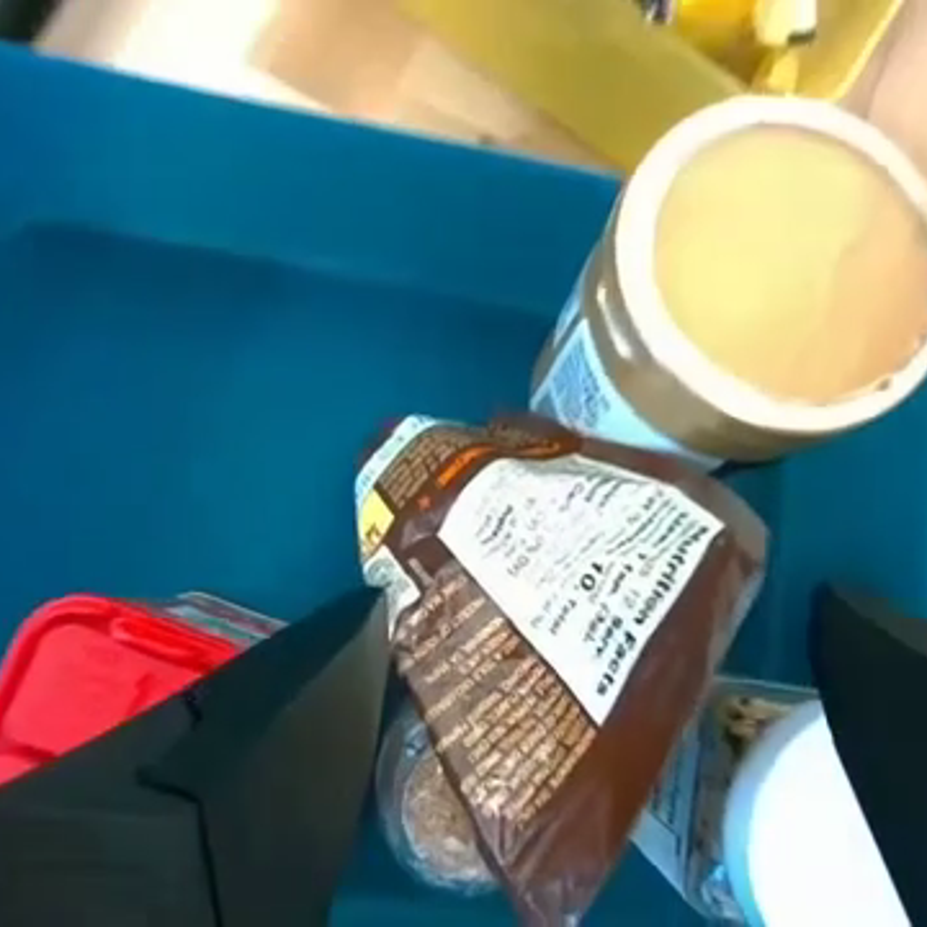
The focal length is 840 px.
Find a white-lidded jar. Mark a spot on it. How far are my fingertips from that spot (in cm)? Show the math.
Where the fingertips would meet: pixel (602, 616), depth ≈ 11.0 cm
White-lidded jar: pixel (755, 323), depth ≈ 13.4 cm
Ahead = object depth - fingertip depth = 13.4 - 11.0 = 2.4 cm
Right of the fingertips ≈ 2.7 cm
Down from the fingertips ≈ -4.3 cm
Distance = √(ahead² + right² + down²) = √(2.4² + 2.7² + (-4.3)²) = 5.6 cm
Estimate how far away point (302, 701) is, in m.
0.08
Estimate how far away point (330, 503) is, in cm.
23.1
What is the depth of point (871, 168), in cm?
14.0
